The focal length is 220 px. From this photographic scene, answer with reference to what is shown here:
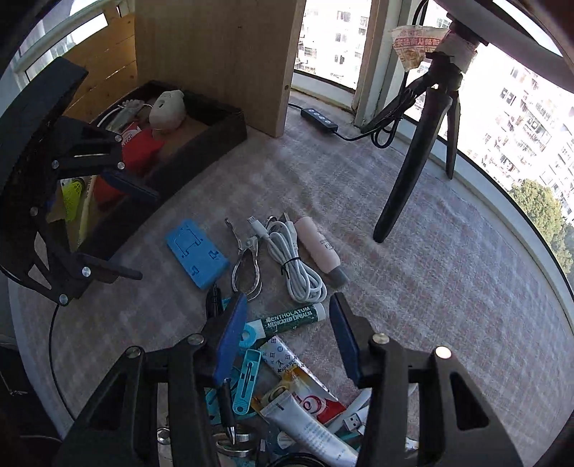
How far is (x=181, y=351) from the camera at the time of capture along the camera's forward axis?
67mm

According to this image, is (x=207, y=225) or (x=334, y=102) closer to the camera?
(x=207, y=225)

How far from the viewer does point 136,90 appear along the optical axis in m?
0.326

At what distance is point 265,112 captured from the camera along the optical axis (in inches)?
10.23

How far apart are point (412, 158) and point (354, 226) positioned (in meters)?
0.092

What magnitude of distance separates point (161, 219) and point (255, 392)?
209 millimetres

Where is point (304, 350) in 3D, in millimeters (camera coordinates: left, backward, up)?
(-14, -173, -95)

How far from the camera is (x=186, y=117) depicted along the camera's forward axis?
0.315 m

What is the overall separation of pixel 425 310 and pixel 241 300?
0.182 m

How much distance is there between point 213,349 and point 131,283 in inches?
7.46

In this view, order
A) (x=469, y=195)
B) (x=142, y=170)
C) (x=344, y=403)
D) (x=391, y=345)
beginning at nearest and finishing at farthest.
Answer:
(x=391, y=345)
(x=344, y=403)
(x=142, y=170)
(x=469, y=195)

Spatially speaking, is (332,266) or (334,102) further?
(334,102)

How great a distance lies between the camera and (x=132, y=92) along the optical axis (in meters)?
0.322

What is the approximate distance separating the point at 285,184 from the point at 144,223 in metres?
0.177

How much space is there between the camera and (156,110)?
0.257 m

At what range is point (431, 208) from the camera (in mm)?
235

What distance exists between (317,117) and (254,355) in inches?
11.96

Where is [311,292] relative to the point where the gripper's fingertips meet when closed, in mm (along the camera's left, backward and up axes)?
(-19, -49, -7)

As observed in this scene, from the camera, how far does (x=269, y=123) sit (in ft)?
0.881

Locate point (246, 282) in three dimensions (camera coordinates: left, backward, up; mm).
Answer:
(38, -198, -40)

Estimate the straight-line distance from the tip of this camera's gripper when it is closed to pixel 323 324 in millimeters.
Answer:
72

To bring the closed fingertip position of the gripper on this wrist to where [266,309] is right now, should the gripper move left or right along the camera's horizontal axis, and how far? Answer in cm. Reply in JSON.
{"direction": "left", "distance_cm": 2.0}

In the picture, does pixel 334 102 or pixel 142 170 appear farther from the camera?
pixel 334 102

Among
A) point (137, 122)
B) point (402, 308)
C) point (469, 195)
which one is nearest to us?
point (402, 308)

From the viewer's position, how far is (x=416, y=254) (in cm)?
21.0

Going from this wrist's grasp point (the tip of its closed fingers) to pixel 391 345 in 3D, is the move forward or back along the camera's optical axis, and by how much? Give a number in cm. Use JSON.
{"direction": "back", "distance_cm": 6.3}

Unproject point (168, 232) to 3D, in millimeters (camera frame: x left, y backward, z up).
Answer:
(134, -221, 8)
